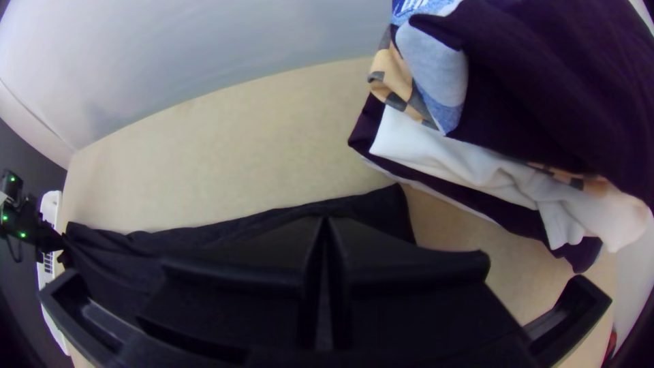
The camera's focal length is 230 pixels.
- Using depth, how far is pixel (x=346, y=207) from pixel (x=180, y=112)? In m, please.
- 0.305 meters
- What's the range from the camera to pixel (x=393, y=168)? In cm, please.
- 16.9 centimeters
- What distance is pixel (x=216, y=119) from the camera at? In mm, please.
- 292 millimeters
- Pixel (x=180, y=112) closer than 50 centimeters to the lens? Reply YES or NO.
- YES
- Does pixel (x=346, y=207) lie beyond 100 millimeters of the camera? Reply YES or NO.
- YES
